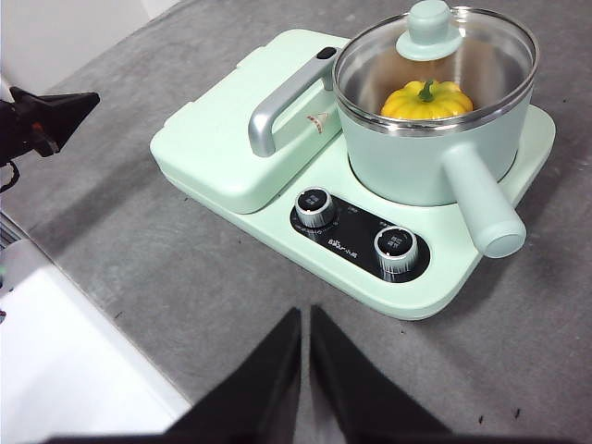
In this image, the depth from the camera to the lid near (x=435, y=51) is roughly 0.315 metres.
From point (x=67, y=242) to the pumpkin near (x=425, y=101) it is 0.445 metres.
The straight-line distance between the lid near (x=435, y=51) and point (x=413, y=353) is 0.238 metres.
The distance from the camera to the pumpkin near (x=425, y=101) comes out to 0.371 metres.
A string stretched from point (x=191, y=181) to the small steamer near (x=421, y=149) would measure 0.234 metres.
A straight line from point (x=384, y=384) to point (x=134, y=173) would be 0.562 metres long.
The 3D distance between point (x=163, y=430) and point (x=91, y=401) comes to 0.081 metres.
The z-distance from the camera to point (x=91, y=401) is 0.378 metres.
